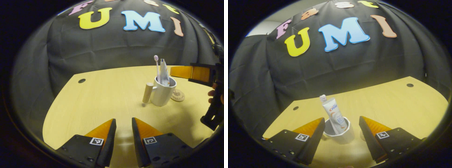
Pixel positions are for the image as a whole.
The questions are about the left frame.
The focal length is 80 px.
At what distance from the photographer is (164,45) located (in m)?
0.487

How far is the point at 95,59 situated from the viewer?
2.112 ft

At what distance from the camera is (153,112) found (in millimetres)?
220

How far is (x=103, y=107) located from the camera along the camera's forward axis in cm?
27.9

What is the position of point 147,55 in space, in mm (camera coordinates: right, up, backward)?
(320, 307, -577)

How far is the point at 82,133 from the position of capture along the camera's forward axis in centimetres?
18.4

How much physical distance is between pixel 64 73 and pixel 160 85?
2.843ft

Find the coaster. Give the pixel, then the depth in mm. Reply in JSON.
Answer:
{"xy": [178, 95], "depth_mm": 242}

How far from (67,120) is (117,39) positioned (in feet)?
2.398

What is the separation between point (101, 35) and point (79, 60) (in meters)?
0.347

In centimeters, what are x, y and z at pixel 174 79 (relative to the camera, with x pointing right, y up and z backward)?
(40.9, 3.7, -35.6)

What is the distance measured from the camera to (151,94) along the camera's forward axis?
0.252 m

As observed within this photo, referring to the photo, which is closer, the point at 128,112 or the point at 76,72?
the point at 128,112

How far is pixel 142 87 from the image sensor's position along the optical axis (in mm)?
354

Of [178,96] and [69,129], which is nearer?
[69,129]

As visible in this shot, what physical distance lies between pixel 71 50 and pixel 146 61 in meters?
0.744

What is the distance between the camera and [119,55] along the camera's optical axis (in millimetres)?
611

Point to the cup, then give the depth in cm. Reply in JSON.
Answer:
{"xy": [162, 93], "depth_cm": 20.1}

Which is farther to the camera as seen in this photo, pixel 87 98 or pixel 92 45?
pixel 92 45
